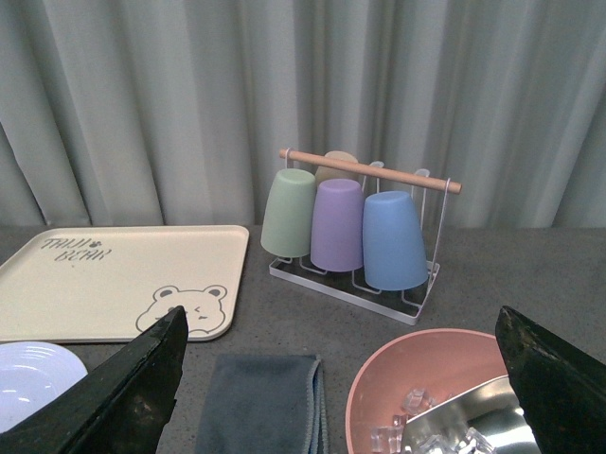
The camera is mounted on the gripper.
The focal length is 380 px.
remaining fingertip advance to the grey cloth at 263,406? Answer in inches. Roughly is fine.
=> 7in
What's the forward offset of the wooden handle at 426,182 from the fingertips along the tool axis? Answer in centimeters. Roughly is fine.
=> 37cm
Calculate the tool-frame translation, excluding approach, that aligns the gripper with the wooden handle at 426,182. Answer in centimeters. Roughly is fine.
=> right by 15cm, then down by 12cm
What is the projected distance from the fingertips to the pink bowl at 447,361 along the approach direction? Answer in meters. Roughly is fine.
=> 0.17m
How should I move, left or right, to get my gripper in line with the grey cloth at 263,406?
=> left
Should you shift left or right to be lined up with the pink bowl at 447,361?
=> right
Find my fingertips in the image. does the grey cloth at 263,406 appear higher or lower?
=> lower
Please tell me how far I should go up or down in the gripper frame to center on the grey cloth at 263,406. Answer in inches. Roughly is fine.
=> down by 11in
